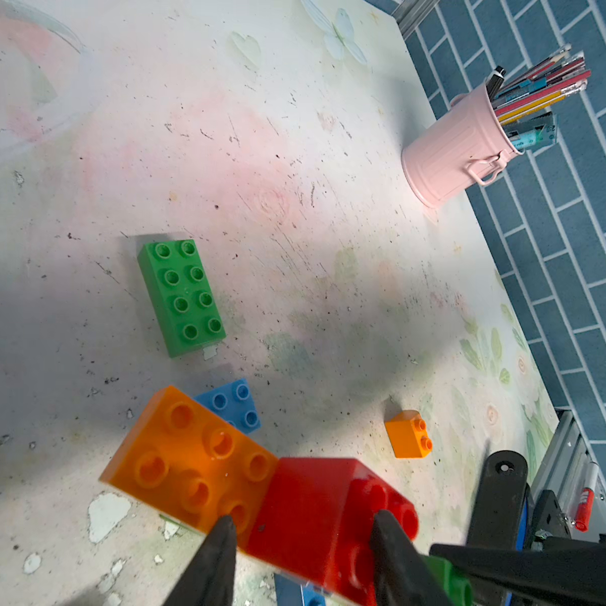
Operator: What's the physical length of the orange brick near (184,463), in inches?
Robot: 1.8 in
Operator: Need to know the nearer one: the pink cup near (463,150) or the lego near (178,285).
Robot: the lego
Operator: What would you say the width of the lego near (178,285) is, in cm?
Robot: 3.4 cm
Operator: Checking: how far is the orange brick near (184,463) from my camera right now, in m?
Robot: 0.102 m
